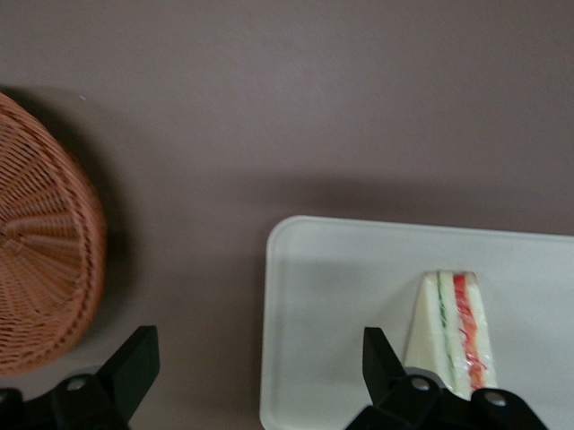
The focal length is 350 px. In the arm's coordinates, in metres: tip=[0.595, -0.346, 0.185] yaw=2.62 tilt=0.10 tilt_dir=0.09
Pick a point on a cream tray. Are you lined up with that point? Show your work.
Cream tray: pixel (342, 296)
Going straight down, the gripper lands at: (291, 231)
Offset right in the picture ≈ 0.051 m
Offset up in the picture ≈ -0.067 m
Picture right, in the arm's axes = (cos(yaw), sin(yaw)) = (cos(2.62), sin(2.62)) = (-0.867, 0.498)
Picture up, in the arm's axes = (-sin(yaw), cos(yaw)) = (-0.498, -0.867)
Move = offset right × picture right + offset up × picture up = 0.051 × (-0.867, 0.498) + (-0.067) × (-0.498, -0.867) = (-0.011, 0.083) m
Goal = tip + move = (0.595, -0.346) + (-0.011, 0.083) = (0.584, -0.263) m
Distance to move = √((-0.011)² + 0.083²) = 0.084 m
Lined up (within 0.02 m)? 0.084 ≥ 0.02, so no
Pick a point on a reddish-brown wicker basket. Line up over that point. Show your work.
Reddish-brown wicker basket: pixel (40, 260)
Going straight down, the gripper lands at: (291, 231)
Offset right in the picture ≈ -0.257 m
Offset up in the picture ≈ -0.031 m
Picture right, in the arm's axes = (cos(yaw), sin(yaw)) = (cos(2.62), sin(2.62)) = (-0.867, 0.498)
Picture up, in the arm's axes = (-sin(yaw), cos(yaw)) = (-0.498, -0.867)
Move = offset right × picture right + offset up × picture up = -0.257 × (-0.867, 0.498) + (-0.031) × (-0.498, -0.867) = (0.238, -0.101) m
Goal = tip + move = (0.595, -0.346) + (0.238, -0.101) = (0.833, -0.447) m
Distance to move = √(0.238² + (-0.101)²) = 0.259 m
Lined up before the move (within 0.02 m)? 0.259 ≥ 0.02, so no
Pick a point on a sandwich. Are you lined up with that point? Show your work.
Sandwich: pixel (453, 326)
Going straight down, the gripper lands at: (291, 231)
Offset right in the picture ≈ 0.147 m
Offset up in the picture ≈ -0.075 m
Picture right, in the arm's axes = (cos(yaw), sin(yaw)) = (cos(2.62), sin(2.62)) = (-0.867, 0.498)
Picture up, in the arm's axes = (-sin(yaw), cos(yaw)) = (-0.498, -0.867)
Move = offset right × picture right + offset up × picture up = 0.147 × (-0.867, 0.498) + (-0.075) × (-0.498, -0.867) = (-0.090, 0.138) m
Goal = tip + move = (0.595, -0.346) + (-0.090, 0.138) = (0.505, -0.208) m
Distance to move = √((-0.090)² + 0.138²) = 0.165 m
Lined up (within 0.02 m)? 0.165 ≥ 0.02, so no
